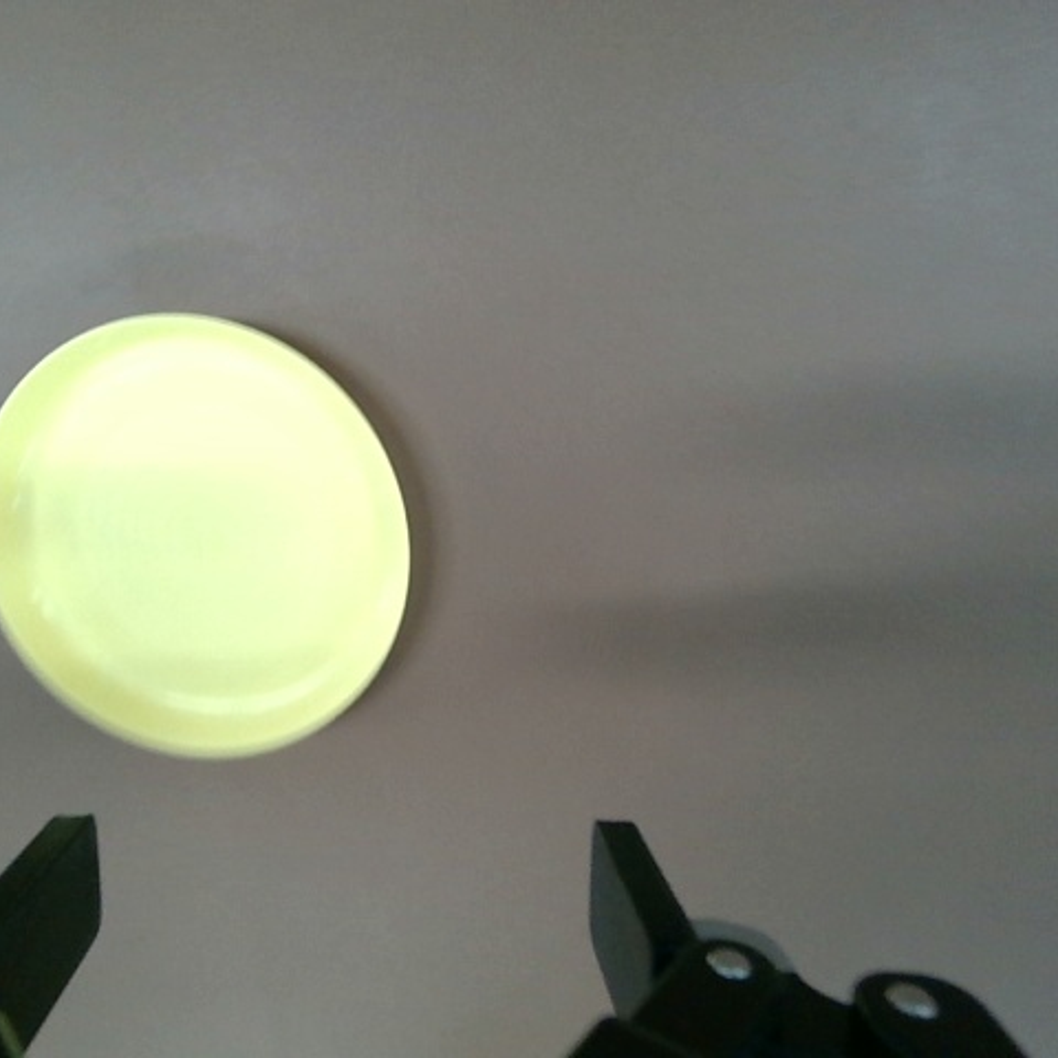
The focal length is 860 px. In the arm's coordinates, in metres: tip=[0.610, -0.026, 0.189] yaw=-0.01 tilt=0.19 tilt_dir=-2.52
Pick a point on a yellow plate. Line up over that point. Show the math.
Yellow plate: pixel (192, 545)
Where the gripper would land: (450, 573)
Offset right in the image ≈ -0.107 m
Offset up in the image ≈ 0.011 m
Image right, in the arm's axes = (cos(yaw), sin(yaw)) = (cos(-0.01), sin(-0.01)) = (1.000, -0.010)
Image up, in the arm's axes = (-sin(yaw), cos(yaw)) = (0.010, 1.000)
Move = offset right · image right + offset up · image up = -0.107 · (1.000, -0.010) + 0.011 · (0.010, 1.000) = (-0.107, 0.012) m
New position = tip + move = (0.610, -0.026) + (-0.107, 0.012) = (0.503, -0.014) m
Distance to move = √((-0.107)² + 0.012²) = 0.108 m
Already lined up (within 0.02 m)? 0.108 ≥ 0.02, so no
